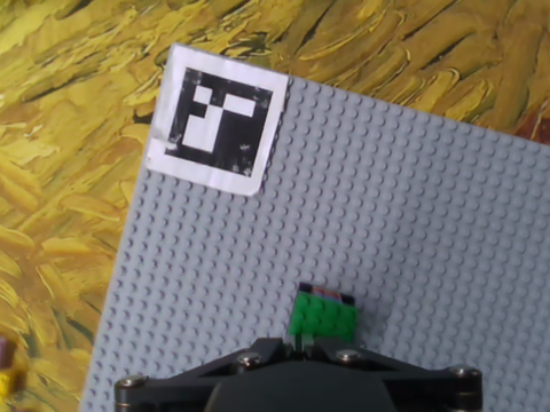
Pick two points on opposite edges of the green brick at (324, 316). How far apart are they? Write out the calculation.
Actual size ≈ 3.4 cm
Edges: (292, 312), (357, 321)
Size in pixels = √((357 - 292)² + (321 - 312)²) = 66 px
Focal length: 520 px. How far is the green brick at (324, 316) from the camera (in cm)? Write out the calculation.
Depth = focal length · actual size / size in pixels = 520 · 3.4 / 66 = 26.8 cm
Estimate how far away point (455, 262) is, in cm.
29.4
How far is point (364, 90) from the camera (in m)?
0.292
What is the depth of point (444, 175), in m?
0.293
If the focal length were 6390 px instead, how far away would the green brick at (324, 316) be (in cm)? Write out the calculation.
Depth = focal length · actual size / size in pixels = 6390 · 3.4 / 66 = 329.2 cm
